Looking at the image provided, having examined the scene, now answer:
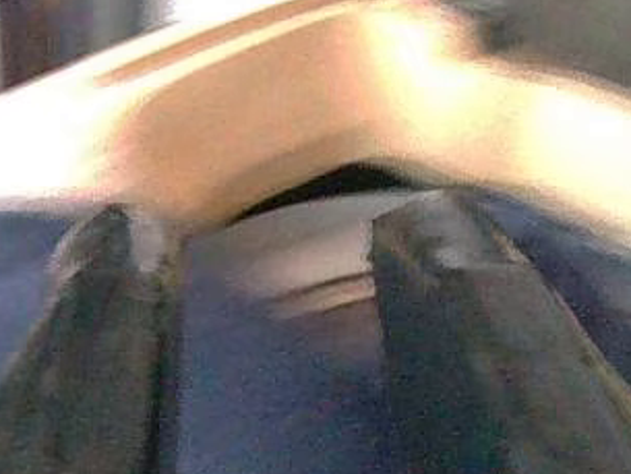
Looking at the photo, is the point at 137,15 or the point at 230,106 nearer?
the point at 230,106

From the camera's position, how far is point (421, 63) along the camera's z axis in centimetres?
42.6

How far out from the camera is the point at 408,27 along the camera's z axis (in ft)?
1.385

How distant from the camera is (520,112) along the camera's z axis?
41.3cm

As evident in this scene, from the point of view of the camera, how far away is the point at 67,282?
75mm

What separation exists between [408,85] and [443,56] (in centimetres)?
2.4

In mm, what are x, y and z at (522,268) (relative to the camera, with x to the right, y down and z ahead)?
(18, 3, 78)

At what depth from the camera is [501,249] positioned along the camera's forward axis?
0.082 meters

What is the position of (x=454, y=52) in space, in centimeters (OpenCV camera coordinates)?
(6.8, -9.2, 42.0)

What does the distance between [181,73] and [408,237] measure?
0.277m

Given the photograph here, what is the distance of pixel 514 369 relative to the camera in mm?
67

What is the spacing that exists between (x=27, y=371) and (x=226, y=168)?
0.327m

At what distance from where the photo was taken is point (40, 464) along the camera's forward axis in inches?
2.34

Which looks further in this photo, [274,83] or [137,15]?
[137,15]

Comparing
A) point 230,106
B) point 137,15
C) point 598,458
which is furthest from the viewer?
point 137,15

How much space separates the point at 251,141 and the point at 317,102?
0.045 meters

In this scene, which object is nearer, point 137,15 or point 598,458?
point 598,458

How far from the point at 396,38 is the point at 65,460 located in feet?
1.275

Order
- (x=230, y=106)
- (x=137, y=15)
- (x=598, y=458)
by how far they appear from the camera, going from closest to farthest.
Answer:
(x=598, y=458)
(x=230, y=106)
(x=137, y=15)

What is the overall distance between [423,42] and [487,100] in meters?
0.043

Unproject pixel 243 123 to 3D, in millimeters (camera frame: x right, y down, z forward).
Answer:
(-34, -53, 387)

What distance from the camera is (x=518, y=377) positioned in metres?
0.066

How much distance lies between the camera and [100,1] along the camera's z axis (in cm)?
78.2
